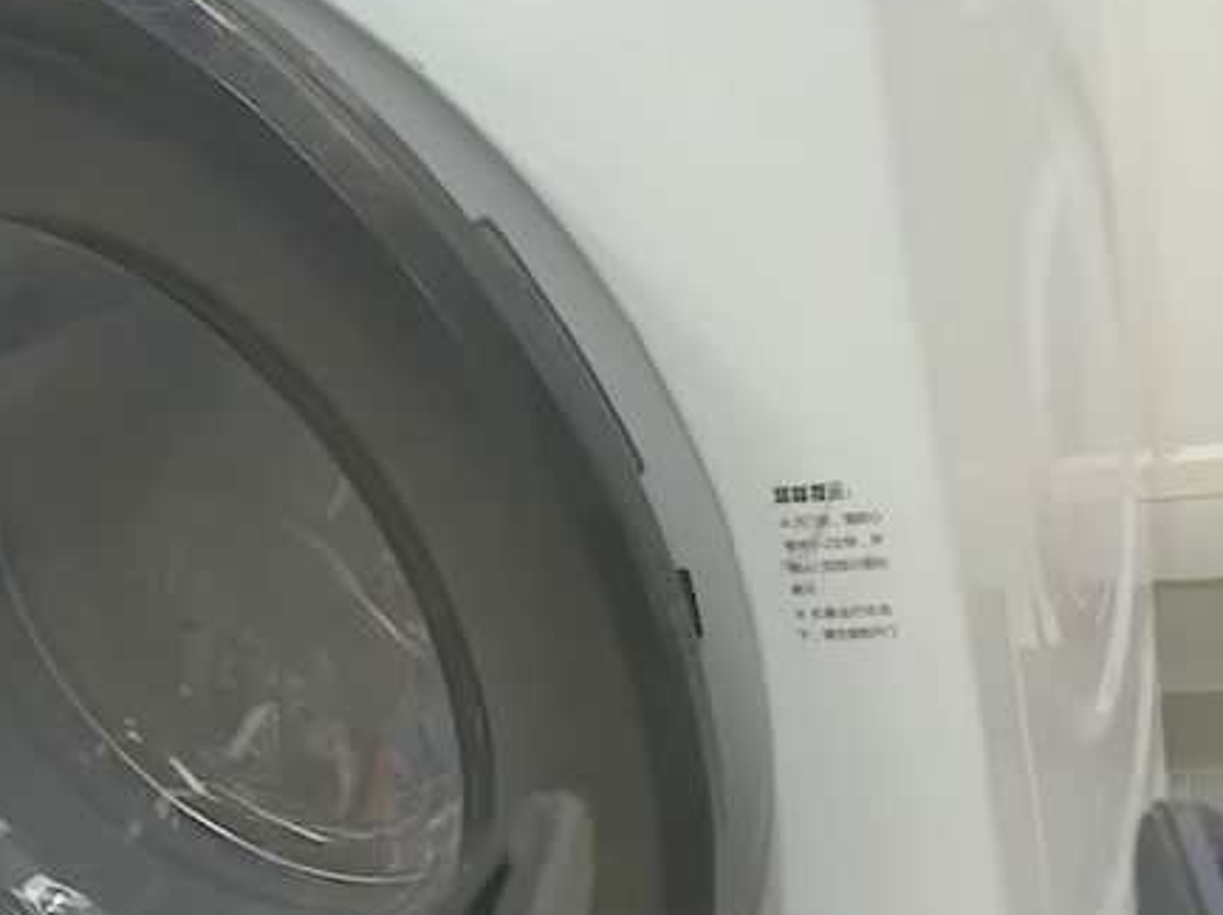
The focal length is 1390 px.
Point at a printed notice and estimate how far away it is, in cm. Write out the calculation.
Location: (831, 526)
Endpoints: (828, 482), (843, 643)
Size in pixels = sqrt((843 - 828)^2 + (643 - 482)^2) = 162 px
Real size ≈ 4.4 cm
Distance from the camera = focal length * real size / size in pixels = 1390 * 4.4 / 162 = 37.8 cm
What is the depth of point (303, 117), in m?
0.31
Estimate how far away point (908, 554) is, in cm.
36.1
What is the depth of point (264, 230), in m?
0.34
